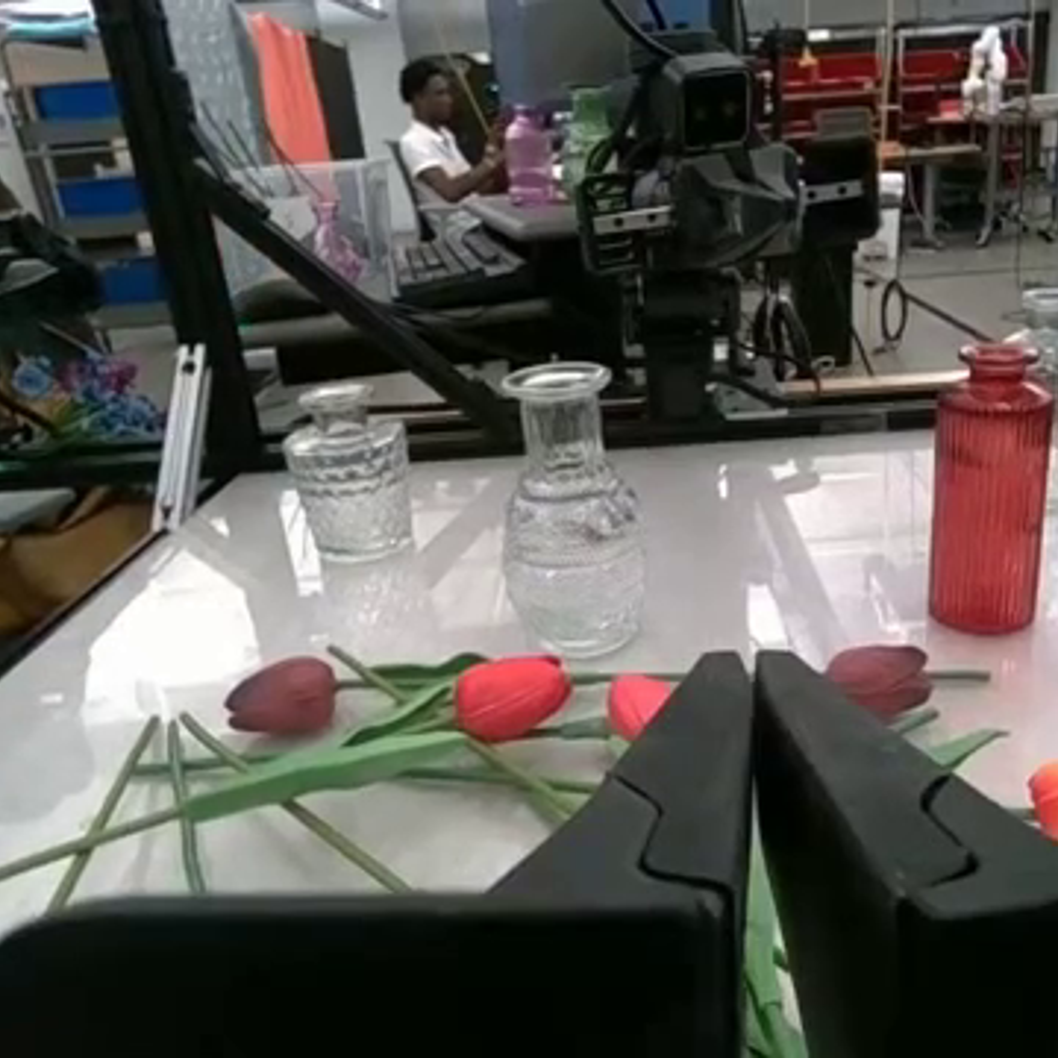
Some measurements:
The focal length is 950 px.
Q1. Which side of the frame should the arm head for if it wants to avoid the red vase: left or right?
A1. left

Q2. Which side of the image centre is crowded by the red vase, left or right?
A2. right

